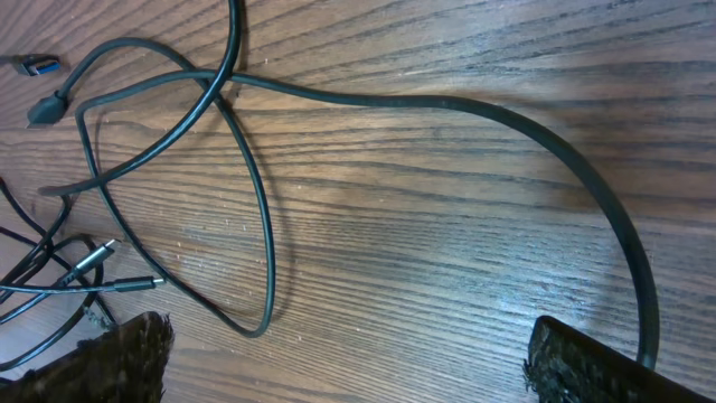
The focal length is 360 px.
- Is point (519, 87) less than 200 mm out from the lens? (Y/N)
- Y.
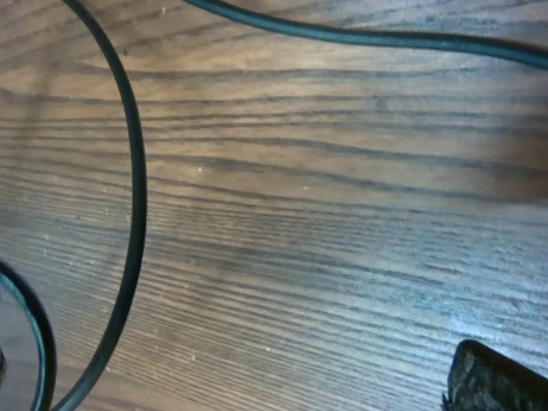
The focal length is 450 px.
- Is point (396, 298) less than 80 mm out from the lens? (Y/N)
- N.
